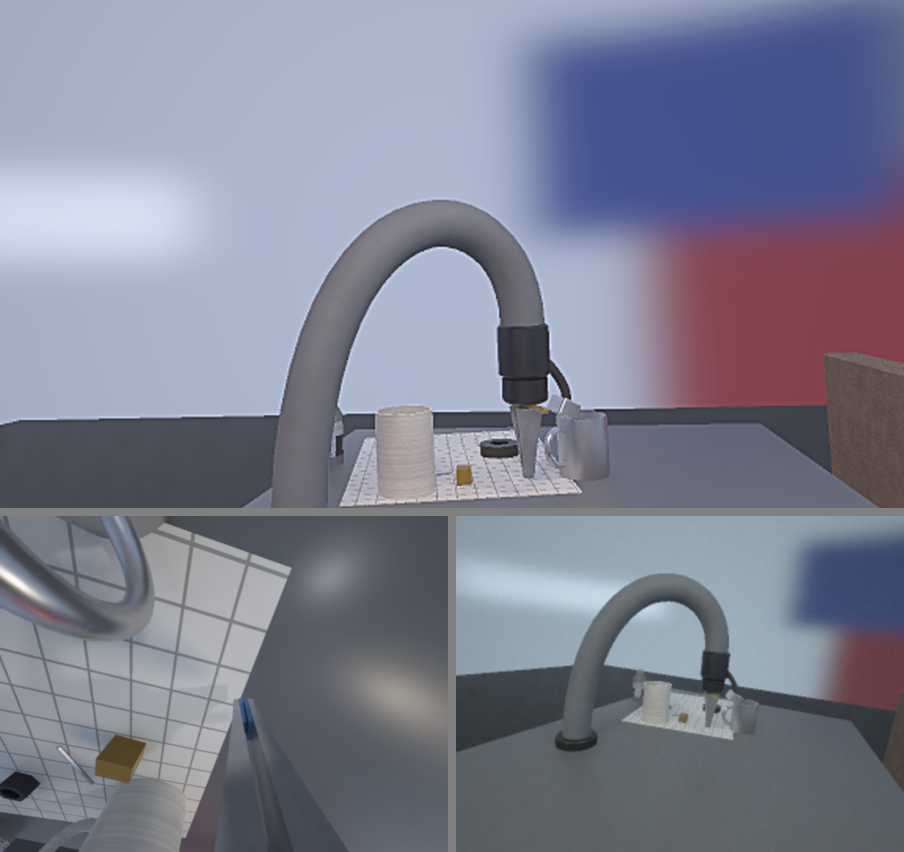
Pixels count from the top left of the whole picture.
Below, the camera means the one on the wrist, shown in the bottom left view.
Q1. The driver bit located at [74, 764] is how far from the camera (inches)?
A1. 6.0 in.

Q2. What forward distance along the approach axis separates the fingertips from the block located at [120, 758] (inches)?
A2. 0.2 in.

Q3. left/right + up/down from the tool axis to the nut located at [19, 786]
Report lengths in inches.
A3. Left by 8.2 in and down by 4.1 in.

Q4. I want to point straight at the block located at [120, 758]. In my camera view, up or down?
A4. Down.

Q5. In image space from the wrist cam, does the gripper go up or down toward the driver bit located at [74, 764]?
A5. Down.

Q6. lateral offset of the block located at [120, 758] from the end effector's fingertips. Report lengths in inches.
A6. Left by 3.5 in.

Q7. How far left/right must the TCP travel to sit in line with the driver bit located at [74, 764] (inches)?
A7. Left by 6.0 in.

